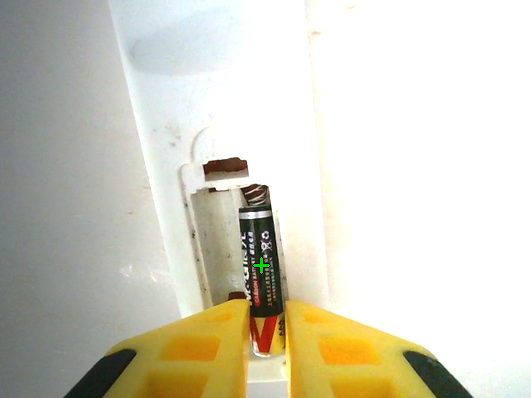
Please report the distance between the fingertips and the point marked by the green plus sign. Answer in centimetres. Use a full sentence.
The distance separating the point marked by the green plus sign from the fingertips is 1.6cm.
